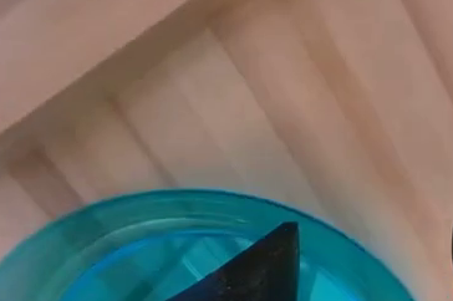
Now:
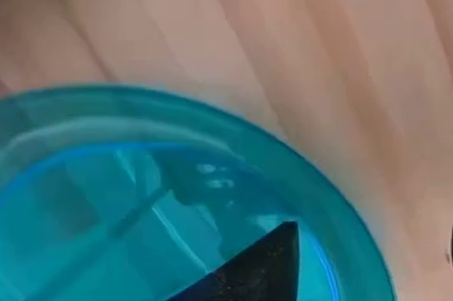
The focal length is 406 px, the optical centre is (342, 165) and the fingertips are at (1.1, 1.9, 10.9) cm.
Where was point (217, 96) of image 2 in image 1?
[259, 185]
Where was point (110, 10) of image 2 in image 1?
[162, 117]
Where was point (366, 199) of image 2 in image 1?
[407, 265]
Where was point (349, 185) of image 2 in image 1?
[387, 252]
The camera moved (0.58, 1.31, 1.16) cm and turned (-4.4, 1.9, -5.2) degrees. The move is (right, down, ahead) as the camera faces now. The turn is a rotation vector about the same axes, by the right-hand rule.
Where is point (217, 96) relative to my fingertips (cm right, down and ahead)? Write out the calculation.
Match in image 1: (259, 185)
Lens distortion: small
Without the rotation = (259, 185) rotated by (4.4, -1.9, 5.2) degrees = (245, 146)
Shift in y = 146 - 96 = 50 px
Pixels from centre = 146 - 165 = -19 px
Depth = (focal length × move down - pixels from centre × move ahead) / shift = (406 × 1.31 - (-19) × 1.16) / 50 = (531.86 - (-22.04)) / 50 = 553.9 / 50 = 11.1 cm
Right of the camera = (x - centre x) × depth / focal length = (217 - 342) × 11.1 / 406 = -3.4 cm
Down from the camera = (y - centre y) × depth / focal length = (96 - 165) × 11.1 / 406 = -1.9 cm
From the fingertips = (right, down, depth) - fingertips = (-3.4, -1.9, 11.1) - (1.1, 1.9, 10.9) = (-4.5, -3.8, 0.2) cm
Would the fingertips close on that exact spot? no
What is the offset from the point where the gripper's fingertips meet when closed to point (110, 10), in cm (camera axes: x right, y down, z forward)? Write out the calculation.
Match in image 1: (162, 117)
Lens distortion: small
Without the rotation = (162, 117) rotated by (4.4, -1.9, 5.2) degrees = (150, 67)
Shift in y = 67 - 10 = 57 px
Pixels from centre = 67 - 165 = -98 px
Depth = (focal length × move down - pixels from centre × move ahead) / shift = (406 × 1.31 - (-98) × 1.16) / 57 = (531.86 - (-113.68)) / 57 = 645.54 / 57 = 11.3 cm
Right of the camera = (x - centre x) × depth / focal length = (110 - 342) × 11.3 / 406 = -6.5 cm
Down from the camera = (y - centre y) × depth / focal length = (10 - 165) × 11.3 / 406 = -4.3 cm
From the fingertips = (right, down, depth) - fingertips = (-6.5, -4.3, 11.3) - (1.1, 1.9, 10.9) = (-7.6, -6.2, 0.4) cm
Would the fingertips close on that exact spot? no
